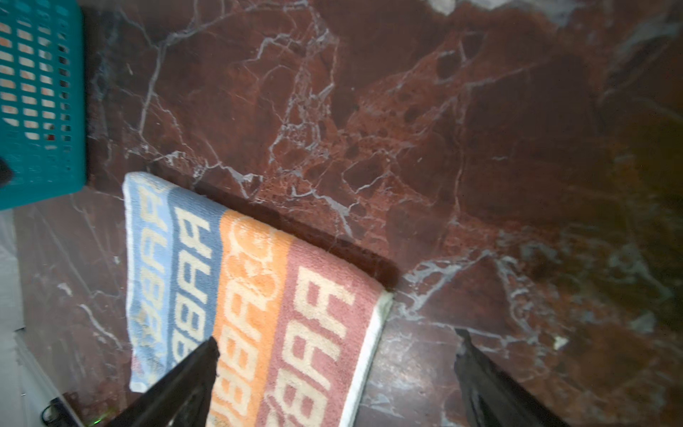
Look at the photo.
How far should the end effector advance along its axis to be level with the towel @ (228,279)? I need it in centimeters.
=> 9.2
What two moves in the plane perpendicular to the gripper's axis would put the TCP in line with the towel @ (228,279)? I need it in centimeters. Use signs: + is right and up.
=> [-8.3, -4.5]
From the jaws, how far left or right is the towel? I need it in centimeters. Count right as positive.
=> -8.3
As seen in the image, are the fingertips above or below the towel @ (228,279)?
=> below
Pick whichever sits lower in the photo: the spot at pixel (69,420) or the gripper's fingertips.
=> the spot at pixel (69,420)
